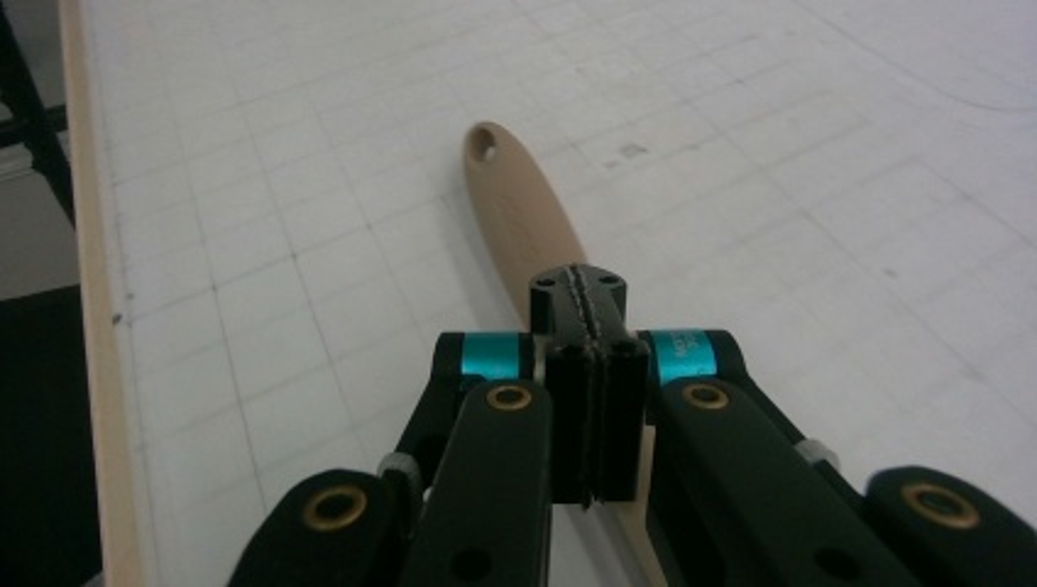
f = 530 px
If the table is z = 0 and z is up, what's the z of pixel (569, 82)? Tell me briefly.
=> It's 0.0 centimeters up.
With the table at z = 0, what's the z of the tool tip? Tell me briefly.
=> The tips are 2.5 centimeters up.
